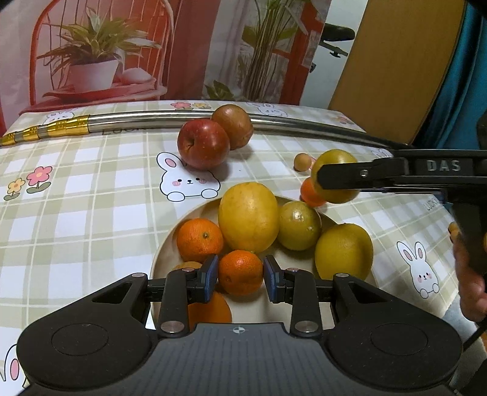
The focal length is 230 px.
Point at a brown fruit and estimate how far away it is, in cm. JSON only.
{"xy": [236, 125], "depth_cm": 28.8}
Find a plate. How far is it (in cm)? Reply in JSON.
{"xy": [170, 240], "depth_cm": 17.1}
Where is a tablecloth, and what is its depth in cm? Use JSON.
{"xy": [91, 198], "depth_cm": 21.0}
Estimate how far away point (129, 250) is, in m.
0.18
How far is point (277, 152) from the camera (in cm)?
35.5
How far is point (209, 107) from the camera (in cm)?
43.6
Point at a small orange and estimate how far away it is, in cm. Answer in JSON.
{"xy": [240, 270], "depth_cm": 14.6}
